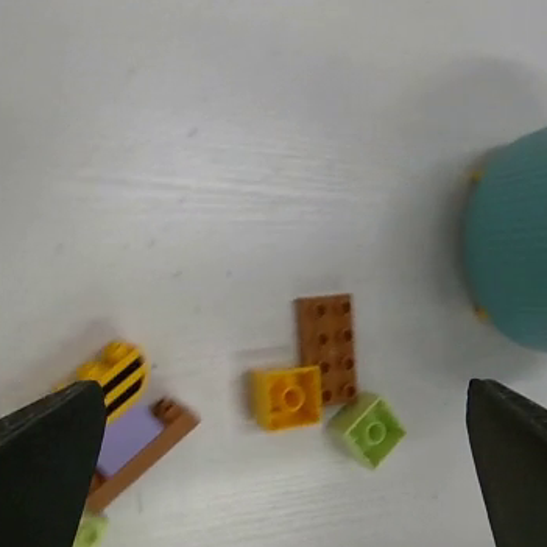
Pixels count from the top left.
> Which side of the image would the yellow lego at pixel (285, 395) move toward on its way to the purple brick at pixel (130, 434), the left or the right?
Left
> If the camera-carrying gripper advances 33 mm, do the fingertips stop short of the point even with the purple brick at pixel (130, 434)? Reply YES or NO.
YES
